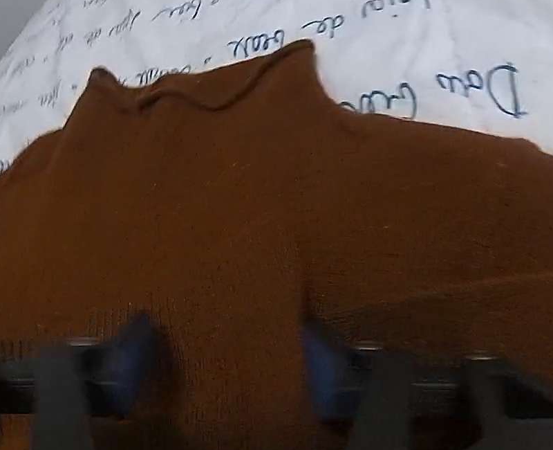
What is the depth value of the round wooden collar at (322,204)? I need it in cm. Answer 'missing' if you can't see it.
missing

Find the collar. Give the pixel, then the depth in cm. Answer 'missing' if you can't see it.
(200,91), 25.7 centimetres

